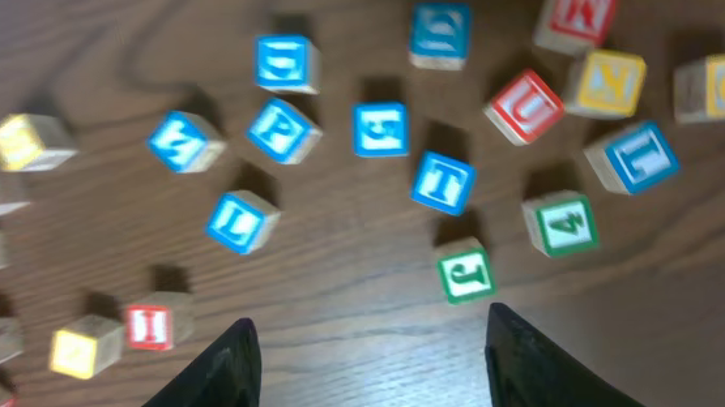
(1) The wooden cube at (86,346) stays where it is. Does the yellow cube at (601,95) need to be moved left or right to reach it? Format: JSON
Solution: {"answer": "left"}
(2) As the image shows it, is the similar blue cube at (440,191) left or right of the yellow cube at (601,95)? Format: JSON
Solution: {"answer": "left"}
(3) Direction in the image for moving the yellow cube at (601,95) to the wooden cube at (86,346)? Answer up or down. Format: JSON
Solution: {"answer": "down"}
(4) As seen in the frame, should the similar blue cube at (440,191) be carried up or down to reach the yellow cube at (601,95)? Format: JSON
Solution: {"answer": "up"}
